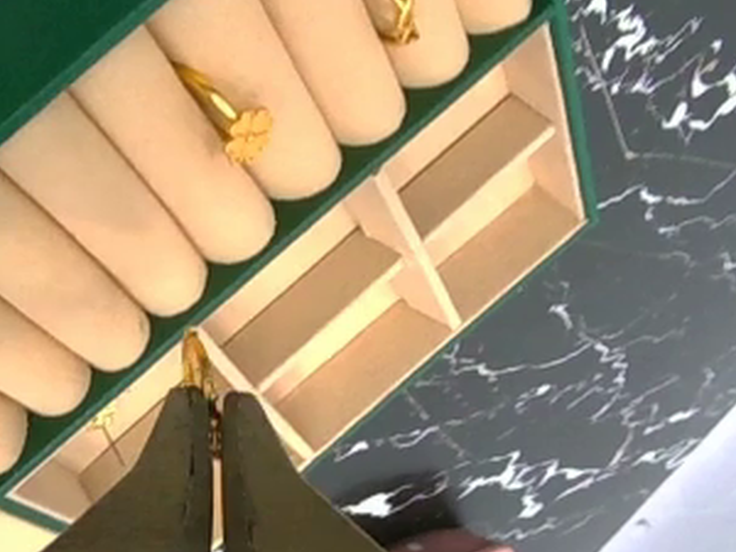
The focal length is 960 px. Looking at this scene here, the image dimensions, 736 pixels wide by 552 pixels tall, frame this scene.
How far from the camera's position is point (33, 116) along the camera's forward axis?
13.0cm

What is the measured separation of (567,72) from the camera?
8.31 inches

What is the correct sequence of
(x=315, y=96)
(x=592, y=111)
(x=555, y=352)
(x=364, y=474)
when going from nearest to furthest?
1. (x=315, y=96)
2. (x=592, y=111)
3. (x=364, y=474)
4. (x=555, y=352)

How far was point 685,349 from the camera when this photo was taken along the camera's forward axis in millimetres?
490

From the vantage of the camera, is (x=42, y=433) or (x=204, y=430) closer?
(x=204, y=430)

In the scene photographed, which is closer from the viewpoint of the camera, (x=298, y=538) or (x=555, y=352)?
(x=298, y=538)

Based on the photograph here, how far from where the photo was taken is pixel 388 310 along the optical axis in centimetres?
26.1

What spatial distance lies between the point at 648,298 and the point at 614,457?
16.0 centimetres

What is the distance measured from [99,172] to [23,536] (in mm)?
110

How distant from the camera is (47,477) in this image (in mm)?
200

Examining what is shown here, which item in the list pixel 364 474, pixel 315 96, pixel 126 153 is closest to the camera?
pixel 126 153

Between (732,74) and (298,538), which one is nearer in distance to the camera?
(298,538)

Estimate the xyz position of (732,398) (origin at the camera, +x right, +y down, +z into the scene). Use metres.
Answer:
(0.217, 0.074, 0.616)

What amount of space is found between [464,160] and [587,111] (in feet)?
0.20

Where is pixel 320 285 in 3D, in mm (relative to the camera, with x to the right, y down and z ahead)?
(-12, 2, 227)

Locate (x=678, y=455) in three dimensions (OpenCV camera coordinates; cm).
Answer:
(19.0, 11.1, 63.1)

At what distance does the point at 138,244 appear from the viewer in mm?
166

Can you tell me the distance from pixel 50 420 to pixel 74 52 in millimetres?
82

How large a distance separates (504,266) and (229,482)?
0.17m

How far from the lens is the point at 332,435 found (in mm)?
256

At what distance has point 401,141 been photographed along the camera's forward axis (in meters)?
0.19

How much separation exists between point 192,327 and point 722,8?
0.19 metres

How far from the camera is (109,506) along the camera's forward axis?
0.295 ft
